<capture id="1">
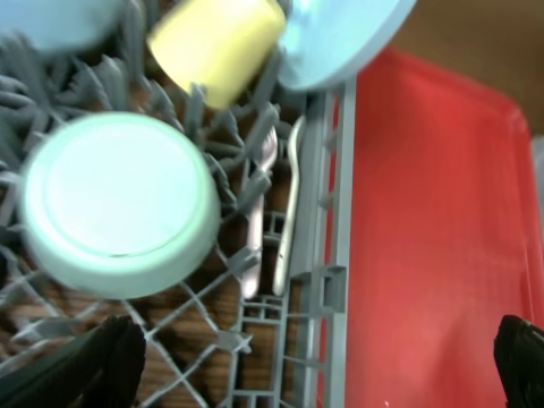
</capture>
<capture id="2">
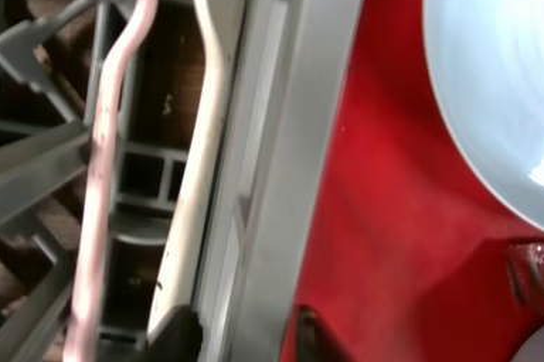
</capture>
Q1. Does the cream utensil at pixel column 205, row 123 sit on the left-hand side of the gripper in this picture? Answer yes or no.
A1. yes

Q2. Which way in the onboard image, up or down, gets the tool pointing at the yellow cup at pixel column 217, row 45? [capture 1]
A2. I'd say up.

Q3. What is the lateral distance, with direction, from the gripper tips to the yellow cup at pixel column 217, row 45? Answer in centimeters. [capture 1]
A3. About 7.2cm left, I think.

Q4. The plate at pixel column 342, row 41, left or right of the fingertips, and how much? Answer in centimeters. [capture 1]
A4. About 1.7cm right, I think.

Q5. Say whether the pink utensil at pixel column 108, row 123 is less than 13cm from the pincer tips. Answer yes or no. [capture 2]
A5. yes

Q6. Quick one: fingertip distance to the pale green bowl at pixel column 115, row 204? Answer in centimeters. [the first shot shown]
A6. The pale green bowl at pixel column 115, row 204 is 15.6cm away.

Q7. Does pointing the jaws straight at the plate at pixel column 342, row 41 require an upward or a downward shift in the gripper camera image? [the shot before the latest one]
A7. I'd say up.

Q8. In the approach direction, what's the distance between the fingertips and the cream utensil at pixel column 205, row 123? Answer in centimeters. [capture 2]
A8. 5.9cm in the pointing direction.

